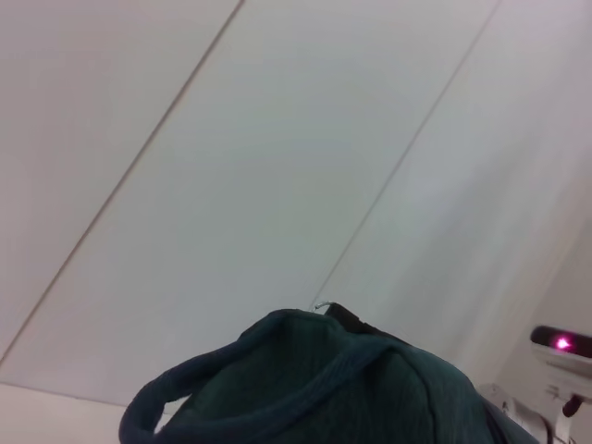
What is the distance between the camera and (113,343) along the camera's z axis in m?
0.551

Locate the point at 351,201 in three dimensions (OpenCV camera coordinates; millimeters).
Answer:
(80, -31, 738)

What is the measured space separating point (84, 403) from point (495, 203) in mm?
843

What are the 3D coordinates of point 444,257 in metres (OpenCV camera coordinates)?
(0.281, 0.060, 1.029)

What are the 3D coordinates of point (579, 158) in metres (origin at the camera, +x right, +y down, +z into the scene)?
(0.707, -0.161, 1.391)

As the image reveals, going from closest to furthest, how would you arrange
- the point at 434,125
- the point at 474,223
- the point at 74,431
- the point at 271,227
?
1. the point at 74,431
2. the point at 271,227
3. the point at 434,125
4. the point at 474,223

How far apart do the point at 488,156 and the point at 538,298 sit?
2.611ft

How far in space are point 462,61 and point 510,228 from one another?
0.528 meters

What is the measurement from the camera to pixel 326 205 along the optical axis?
703mm

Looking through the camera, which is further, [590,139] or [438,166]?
[590,139]

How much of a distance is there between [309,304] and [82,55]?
0.455 metres

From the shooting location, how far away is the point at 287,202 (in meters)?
0.645

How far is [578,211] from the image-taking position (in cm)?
157.2

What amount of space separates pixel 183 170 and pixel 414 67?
0.361 meters

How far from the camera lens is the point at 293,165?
628 millimetres

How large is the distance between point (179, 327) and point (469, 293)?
77.1cm

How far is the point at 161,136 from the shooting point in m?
0.491

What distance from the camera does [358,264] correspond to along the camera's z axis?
815 millimetres

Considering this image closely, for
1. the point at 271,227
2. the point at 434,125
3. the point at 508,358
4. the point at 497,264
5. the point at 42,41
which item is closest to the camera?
the point at 42,41

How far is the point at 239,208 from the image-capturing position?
1.949ft

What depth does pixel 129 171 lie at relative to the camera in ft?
1.584

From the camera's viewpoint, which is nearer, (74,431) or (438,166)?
(74,431)

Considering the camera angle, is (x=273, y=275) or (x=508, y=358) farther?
(x=508, y=358)
